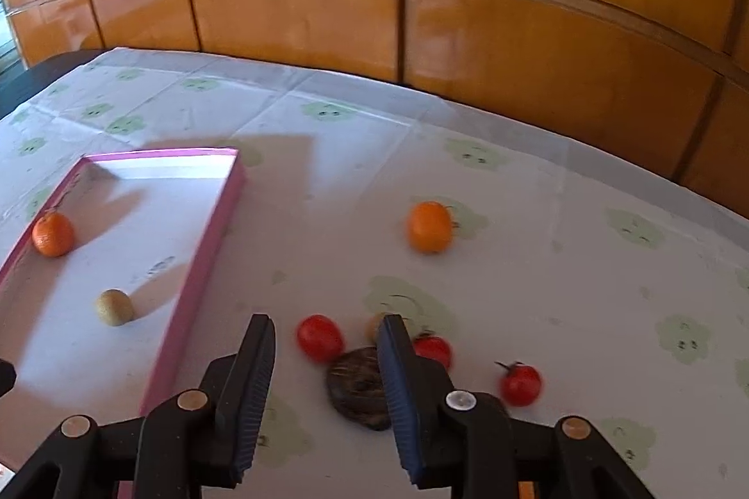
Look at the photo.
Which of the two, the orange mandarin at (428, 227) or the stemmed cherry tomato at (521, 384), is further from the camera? The orange mandarin lies farther out.
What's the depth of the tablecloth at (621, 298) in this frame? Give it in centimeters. 24.5 cm or so.
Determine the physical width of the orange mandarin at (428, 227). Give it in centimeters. My estimate is 3.4 cm.
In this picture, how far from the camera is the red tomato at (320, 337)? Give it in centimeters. Roughly 22.7 cm.
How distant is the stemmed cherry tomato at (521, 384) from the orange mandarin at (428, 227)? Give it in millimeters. Around 131 mm.
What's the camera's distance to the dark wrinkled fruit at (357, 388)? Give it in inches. Its depth is about 7.8 in.
